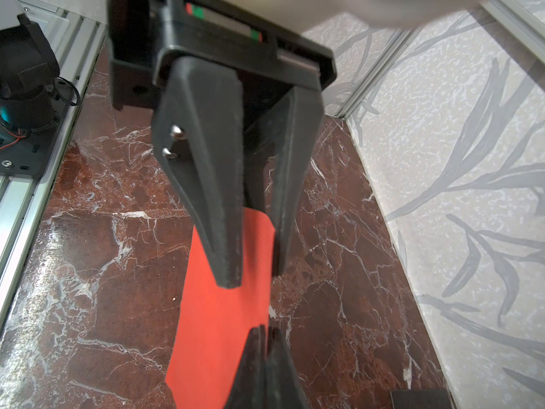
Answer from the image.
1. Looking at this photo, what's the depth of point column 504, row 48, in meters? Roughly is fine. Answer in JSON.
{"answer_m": 0.48}
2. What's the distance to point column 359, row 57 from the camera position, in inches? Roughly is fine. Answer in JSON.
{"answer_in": 28}
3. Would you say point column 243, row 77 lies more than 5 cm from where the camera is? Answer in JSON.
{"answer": true}
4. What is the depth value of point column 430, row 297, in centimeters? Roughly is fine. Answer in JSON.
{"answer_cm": 55}
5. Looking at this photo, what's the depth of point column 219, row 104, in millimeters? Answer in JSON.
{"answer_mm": 82}
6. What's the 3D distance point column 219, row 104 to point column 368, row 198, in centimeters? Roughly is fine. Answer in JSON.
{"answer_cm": 63}
